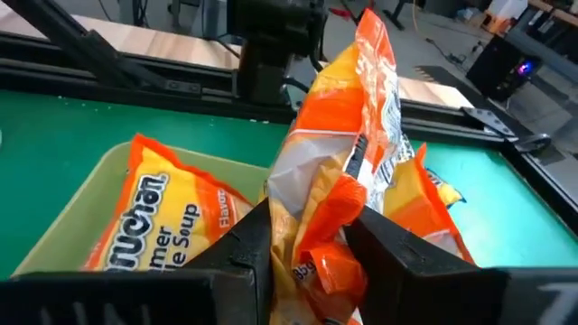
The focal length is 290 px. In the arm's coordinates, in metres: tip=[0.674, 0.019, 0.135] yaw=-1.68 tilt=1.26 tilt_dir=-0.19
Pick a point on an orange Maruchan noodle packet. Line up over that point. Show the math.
Orange Maruchan noodle packet: pixel (361, 118)
Where the gripper would land: (315, 210)
Error right in the image ≈ 0.004 m
Error up in the image ≈ 0.008 m
Image right, in the arm's axes = (cos(yaw), sin(yaw)) = (cos(-1.68), sin(-1.68)) = (-0.109, -0.994)
Image up, in the arm's axes = (-sin(yaw), cos(yaw)) = (0.994, -0.109)
Move = error right × image right + error up × image up = 0.004 × (-0.109, -0.994) + 0.008 × (0.994, -0.109) = (0.008, -0.005) m
Target = tip + move = (0.674, 0.019) + (0.008, -0.005) = (0.682, 0.014) m
Distance to move = √(0.008² + (-0.005)²) = 0.009 m
Already lined up (within 0.02 m)? 0.009 < 0.02, so yes
